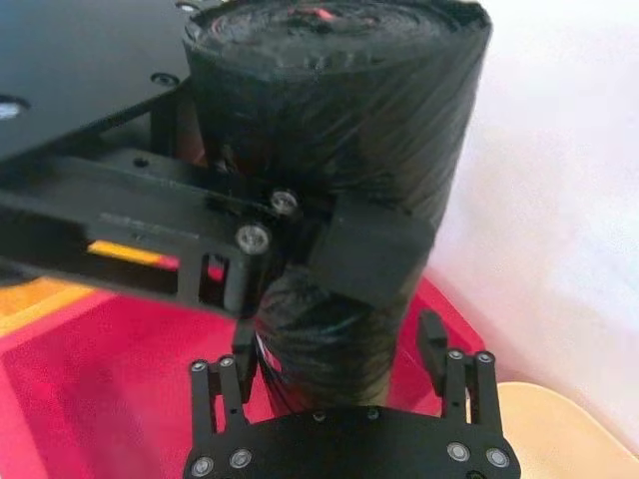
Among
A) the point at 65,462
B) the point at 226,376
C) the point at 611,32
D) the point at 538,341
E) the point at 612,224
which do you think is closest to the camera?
the point at 226,376

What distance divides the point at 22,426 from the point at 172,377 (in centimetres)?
9.5

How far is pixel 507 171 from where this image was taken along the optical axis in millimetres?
219

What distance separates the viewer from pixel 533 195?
0.693ft

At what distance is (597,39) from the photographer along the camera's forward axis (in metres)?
0.159

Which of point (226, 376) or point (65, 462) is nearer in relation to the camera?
point (226, 376)

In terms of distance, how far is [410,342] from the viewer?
0.299 metres

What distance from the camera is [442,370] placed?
0.422 feet

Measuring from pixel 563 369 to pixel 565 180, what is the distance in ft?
0.396

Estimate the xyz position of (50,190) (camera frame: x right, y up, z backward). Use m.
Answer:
(-0.048, 0.009, -0.069)

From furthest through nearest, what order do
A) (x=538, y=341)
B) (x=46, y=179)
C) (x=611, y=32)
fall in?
1. (x=538, y=341)
2. (x=611, y=32)
3. (x=46, y=179)

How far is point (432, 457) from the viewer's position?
8.2 cm

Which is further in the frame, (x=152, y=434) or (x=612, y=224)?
(x=152, y=434)

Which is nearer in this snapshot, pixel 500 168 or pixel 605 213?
pixel 605 213

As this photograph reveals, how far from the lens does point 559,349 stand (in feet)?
0.773

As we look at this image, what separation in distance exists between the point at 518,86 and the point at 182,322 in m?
0.268

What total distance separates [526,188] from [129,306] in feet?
0.830

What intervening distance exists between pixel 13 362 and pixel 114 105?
20.6 cm

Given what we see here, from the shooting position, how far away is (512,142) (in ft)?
0.685

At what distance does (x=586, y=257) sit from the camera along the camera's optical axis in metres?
0.200

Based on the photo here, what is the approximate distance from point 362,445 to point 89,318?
0.217 meters

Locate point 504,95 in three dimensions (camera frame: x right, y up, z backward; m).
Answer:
(0.095, 0.075, -0.202)

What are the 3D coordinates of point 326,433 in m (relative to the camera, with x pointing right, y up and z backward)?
(0.001, -0.045, -0.090)
